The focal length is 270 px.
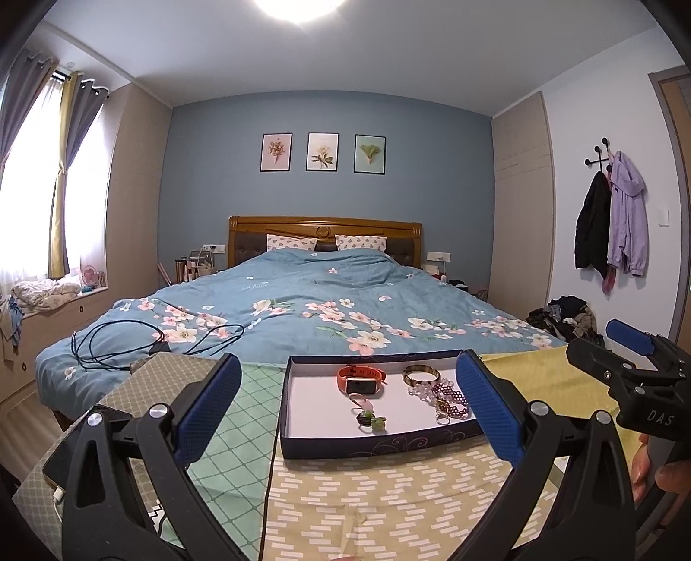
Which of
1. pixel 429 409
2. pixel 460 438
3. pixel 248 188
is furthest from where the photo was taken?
pixel 248 188

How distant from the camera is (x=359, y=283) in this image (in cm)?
162.4

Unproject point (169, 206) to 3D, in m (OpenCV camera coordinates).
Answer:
(-1.885, -0.764, 2.278)

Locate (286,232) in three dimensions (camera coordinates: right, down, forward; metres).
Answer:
(-0.541, -0.402, 2.287)

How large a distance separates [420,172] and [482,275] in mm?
1253

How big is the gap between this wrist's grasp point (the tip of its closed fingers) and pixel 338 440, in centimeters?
14.6

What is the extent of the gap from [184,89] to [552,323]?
3.692 meters

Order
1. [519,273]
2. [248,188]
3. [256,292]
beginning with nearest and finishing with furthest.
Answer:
[256,292]
[519,273]
[248,188]

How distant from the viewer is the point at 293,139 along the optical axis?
7.427 feet

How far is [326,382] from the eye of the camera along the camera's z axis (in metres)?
0.369

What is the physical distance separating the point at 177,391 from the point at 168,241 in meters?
2.692

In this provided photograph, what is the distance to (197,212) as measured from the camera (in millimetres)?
2313

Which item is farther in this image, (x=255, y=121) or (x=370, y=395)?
(x=255, y=121)

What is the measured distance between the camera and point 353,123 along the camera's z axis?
2268mm

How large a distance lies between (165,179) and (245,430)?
2984mm

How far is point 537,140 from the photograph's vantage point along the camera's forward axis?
5.377 ft

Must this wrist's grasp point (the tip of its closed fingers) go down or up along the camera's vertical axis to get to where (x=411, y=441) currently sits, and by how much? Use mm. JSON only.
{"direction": "down", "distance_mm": 132}

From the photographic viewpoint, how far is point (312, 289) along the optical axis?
1.141m

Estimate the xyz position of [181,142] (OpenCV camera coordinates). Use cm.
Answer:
(-179.7, -146.9, 217.4)

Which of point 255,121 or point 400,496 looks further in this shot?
point 255,121

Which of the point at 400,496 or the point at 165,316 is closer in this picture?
the point at 400,496

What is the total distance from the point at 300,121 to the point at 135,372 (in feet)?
8.404

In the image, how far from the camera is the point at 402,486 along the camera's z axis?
0.605 feet

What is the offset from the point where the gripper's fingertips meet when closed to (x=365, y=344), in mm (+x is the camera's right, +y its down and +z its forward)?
(43, 132, 526)

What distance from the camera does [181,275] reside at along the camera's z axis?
211.6 centimetres

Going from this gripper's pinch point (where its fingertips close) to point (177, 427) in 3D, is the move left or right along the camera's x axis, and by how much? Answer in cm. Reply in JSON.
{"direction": "left", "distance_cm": 5.1}

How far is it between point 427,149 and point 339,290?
191.2cm
